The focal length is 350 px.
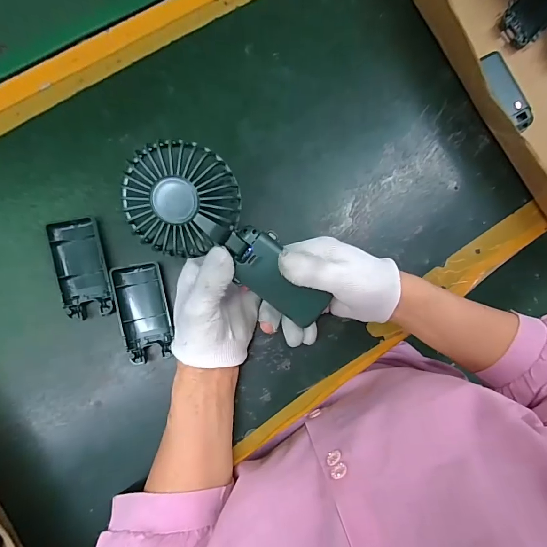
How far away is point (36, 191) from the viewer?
0.373 m

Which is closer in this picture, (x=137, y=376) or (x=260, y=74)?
(x=137, y=376)

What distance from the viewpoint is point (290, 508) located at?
241 millimetres

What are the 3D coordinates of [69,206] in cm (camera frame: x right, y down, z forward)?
(-19.6, -6.3, 37.3)

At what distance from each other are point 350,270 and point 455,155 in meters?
0.232

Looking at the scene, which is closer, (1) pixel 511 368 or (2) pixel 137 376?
(1) pixel 511 368

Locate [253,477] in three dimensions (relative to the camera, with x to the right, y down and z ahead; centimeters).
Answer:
(-1.6, 17.2, 28.5)

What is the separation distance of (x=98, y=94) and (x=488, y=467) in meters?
0.469

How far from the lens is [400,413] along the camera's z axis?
0.265 metres

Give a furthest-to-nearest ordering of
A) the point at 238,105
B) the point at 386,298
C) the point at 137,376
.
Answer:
the point at 238,105 → the point at 137,376 → the point at 386,298

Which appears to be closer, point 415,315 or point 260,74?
point 415,315

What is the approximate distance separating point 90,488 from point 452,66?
58.3 cm

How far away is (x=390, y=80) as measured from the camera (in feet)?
1.298

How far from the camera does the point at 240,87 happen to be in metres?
0.396

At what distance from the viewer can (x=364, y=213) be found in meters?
0.386

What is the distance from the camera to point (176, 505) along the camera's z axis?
0.969 feet

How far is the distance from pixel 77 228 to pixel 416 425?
357 millimetres

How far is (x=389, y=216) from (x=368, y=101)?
0.129m

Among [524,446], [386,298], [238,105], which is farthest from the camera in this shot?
[238,105]

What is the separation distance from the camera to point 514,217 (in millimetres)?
390

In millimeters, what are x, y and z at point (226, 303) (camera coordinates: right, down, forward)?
(-41, 29, 325)

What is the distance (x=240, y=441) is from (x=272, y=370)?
0.079 meters

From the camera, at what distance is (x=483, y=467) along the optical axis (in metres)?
0.208
